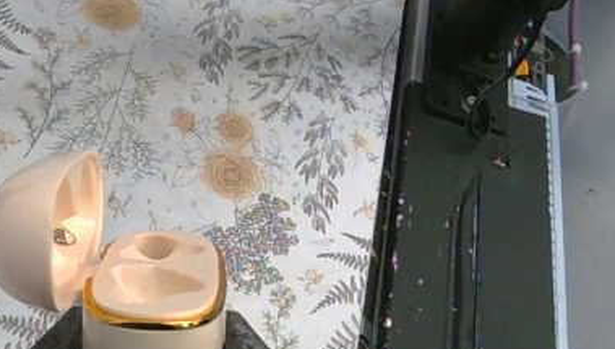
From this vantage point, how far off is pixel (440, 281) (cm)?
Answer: 50.5 centimeters.
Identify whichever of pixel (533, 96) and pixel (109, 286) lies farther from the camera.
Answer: Pixel (533, 96).
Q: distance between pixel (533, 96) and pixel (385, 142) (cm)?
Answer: 15.8 centimeters.
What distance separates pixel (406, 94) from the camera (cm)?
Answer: 60.0 centimeters.
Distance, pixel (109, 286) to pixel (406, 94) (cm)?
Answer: 51.3 centimeters.
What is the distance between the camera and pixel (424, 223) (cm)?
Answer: 52.9 centimeters.
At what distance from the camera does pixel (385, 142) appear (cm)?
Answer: 56.3 centimeters.
